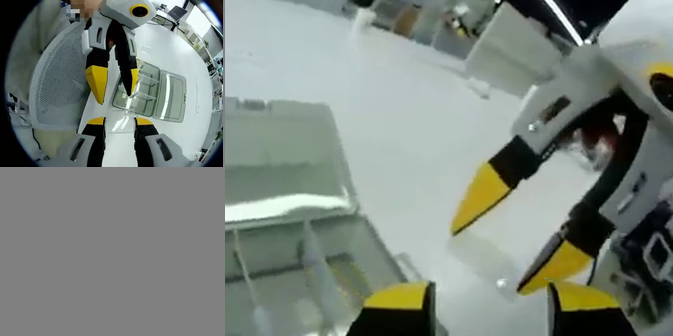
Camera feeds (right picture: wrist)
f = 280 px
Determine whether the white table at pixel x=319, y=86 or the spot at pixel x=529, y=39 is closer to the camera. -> Between the spot at pixel x=529, y=39 and the white table at pixel x=319, y=86, the nearer to the camera turns out to be the white table at pixel x=319, y=86.
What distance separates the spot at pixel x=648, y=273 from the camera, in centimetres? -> The spot at pixel x=648, y=273 sits 195.1 centimetres from the camera.
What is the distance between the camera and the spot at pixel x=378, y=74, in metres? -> The spot at pixel x=378, y=74 lies at roughly 0.623 metres from the camera.
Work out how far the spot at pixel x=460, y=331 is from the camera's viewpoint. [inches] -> From the lens, the spot at pixel x=460, y=331 is about 8.6 inches away.
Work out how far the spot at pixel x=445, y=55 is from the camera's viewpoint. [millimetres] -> Relative to the camera, the spot at pixel x=445, y=55 sits at a depth of 1388 millimetres.
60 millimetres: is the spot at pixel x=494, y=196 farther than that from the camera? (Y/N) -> Y
